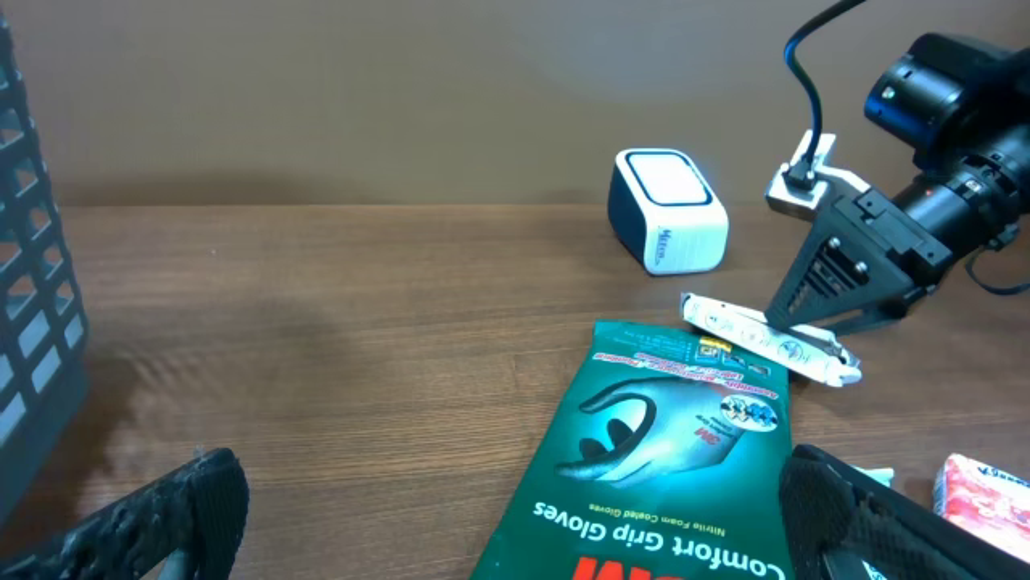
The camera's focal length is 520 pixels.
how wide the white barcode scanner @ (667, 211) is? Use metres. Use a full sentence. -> Width-wise, the white barcode scanner @ (667, 211) comes in at 0.113 m.
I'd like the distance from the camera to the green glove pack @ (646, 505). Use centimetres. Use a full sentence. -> Relative to the camera, the green glove pack @ (646, 505) sits at a depth of 25.5 cm.
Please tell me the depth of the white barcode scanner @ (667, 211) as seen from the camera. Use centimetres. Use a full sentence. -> The camera is separated from the white barcode scanner @ (667, 211) by 47.9 cm.
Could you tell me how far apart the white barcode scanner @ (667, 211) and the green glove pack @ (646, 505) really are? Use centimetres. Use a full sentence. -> The distance from the white barcode scanner @ (667, 211) to the green glove pack @ (646, 505) is 29.5 cm.
